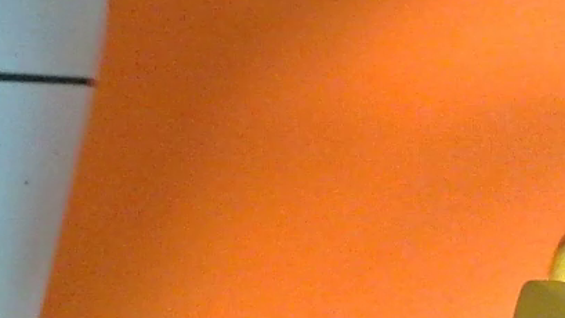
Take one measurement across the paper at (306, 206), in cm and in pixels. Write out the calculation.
True span ~ 17.5 cm
Opposite edges: (75, 170), (557, 246)
Apparent span = sqrt((557 - 75)**2 + (246 - 170)**2) = 488 px
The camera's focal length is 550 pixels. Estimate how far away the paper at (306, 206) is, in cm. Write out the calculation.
Distance = focal length * true span / apparent span = 550 * 17.5 / 488 = 19.7 cm
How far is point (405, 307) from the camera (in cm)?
19.2
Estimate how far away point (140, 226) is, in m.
0.20
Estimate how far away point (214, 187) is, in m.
0.20
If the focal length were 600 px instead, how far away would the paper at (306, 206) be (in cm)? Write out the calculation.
Distance = focal length * true span / apparent span = 600 * 17.5 / 488 = 21.5 cm
